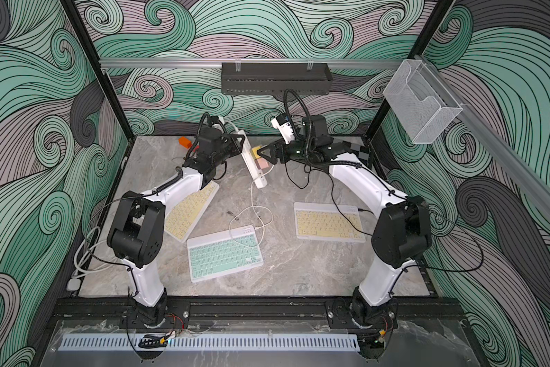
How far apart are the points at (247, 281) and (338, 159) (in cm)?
49.6
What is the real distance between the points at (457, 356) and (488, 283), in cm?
22.3
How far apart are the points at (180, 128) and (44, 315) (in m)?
0.832
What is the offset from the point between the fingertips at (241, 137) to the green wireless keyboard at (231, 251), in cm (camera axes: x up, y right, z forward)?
-39.8, -3.5, -2.5
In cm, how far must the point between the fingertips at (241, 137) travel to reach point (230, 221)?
31.5
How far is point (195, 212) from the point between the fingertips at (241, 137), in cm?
32.2
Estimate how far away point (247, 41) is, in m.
0.916
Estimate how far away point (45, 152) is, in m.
0.733
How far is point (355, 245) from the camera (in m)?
0.893
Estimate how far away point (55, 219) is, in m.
0.772
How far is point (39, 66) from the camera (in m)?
0.714
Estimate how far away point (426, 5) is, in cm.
83.0
